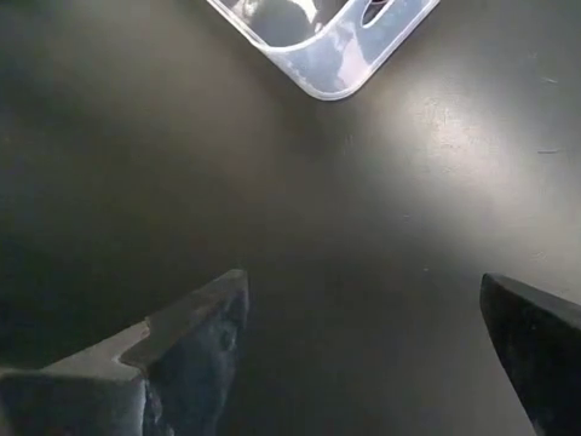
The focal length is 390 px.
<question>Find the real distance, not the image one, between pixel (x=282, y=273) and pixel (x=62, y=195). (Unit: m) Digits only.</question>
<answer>0.178</answer>
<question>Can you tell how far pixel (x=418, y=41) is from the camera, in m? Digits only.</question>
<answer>0.222</answer>
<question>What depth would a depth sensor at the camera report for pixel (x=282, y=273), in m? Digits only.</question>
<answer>0.241</answer>
